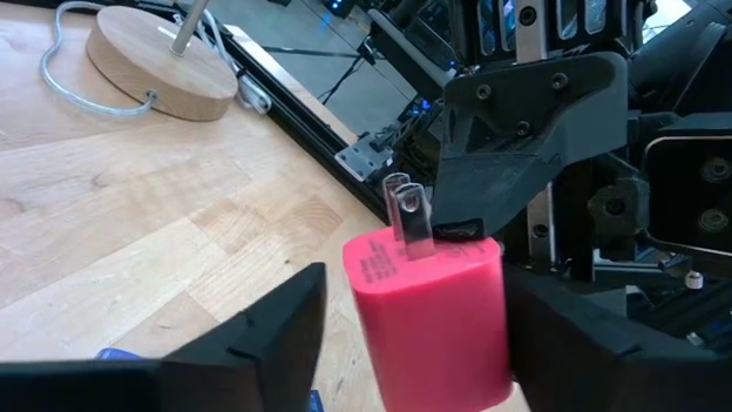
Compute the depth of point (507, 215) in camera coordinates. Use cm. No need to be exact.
Maybe 9cm.
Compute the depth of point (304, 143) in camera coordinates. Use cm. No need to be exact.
Maybe 50cm.
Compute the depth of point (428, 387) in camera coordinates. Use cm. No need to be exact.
Maybe 9cm.
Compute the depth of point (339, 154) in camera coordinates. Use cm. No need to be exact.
Maybe 50cm.
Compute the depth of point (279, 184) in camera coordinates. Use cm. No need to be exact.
Maybe 41cm.
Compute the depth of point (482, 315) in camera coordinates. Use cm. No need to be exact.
Maybe 8cm.
